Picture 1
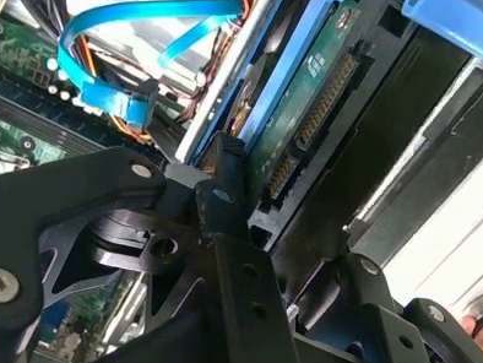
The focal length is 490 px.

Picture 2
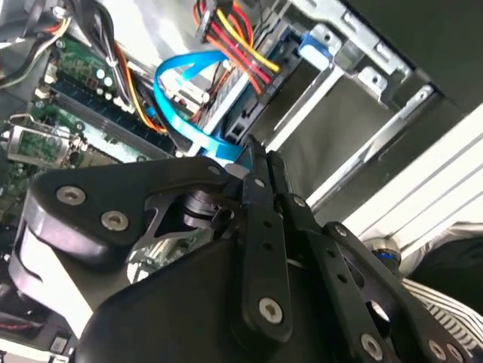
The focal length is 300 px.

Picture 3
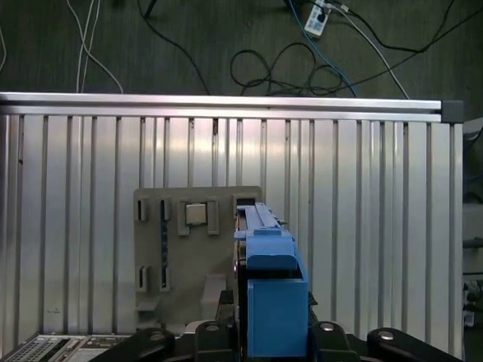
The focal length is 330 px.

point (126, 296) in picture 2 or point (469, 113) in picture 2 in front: point (126, 296) in picture 2
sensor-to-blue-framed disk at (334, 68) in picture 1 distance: 11.6 cm
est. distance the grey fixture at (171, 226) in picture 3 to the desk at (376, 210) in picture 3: 33.8 cm
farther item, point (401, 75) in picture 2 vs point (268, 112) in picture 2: point (268, 112) in picture 2
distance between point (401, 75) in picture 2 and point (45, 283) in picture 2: 17.2 cm
